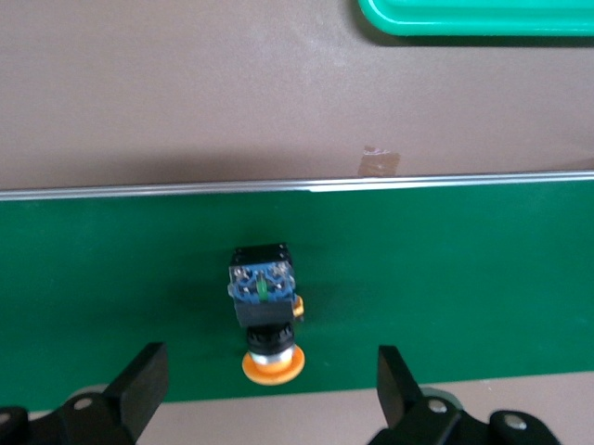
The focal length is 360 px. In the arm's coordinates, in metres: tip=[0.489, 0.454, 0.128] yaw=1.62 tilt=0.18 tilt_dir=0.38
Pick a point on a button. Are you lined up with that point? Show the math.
Button: pixel (267, 315)
Spot straight below the gripper: (275, 319)
Offset right in the image ≈ -0.004 m
Offset up in the image ≈ 0.002 m
Image right, in the arm's axes = (cos(yaw), sin(yaw)) = (cos(1.62), sin(1.62)) = (-0.049, 0.999)
Image up, in the arm's axes = (-sin(yaw), cos(yaw)) = (-0.999, -0.049)
Move = offset right × image right + offset up × image up = -0.004 × (-0.049, 0.999) + 0.002 × (-0.999, -0.049) = (-0.002, -0.004) m
New position = tip + move = (0.489, 0.454) + (-0.002, -0.004) = (0.487, 0.450) m
Length of the move = √((-0.002)² + (-0.004)²) = 0.004 m
Lined up (within 0.02 m)? 0.004 < 0.02, so yes
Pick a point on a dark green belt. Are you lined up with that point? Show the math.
Dark green belt: pixel (464, 277)
Spot straight below the gripper: (275, 319)
Offset right in the image ≈ 0.122 m
Offset up in the image ≈ 0.004 m
Image right, in the arm's axes = (cos(yaw), sin(yaw)) = (cos(1.62), sin(1.62)) = (-0.049, 0.999)
Image up, in the arm's axes = (-sin(yaw), cos(yaw)) = (-0.999, -0.049)
Move = offset right × image right + offset up × image up = 0.122 × (-0.049, 0.999) + 0.004 × (-0.999, -0.049) = (-0.010, 0.122) m
New position = tip + move = (0.489, 0.454) + (-0.010, 0.122) = (0.479, 0.576) m
Length of the move = √((-0.010)² + 0.122²) = 0.122 m
Lined up (within 0.02 m)? 0.122 ≥ 0.02, so no
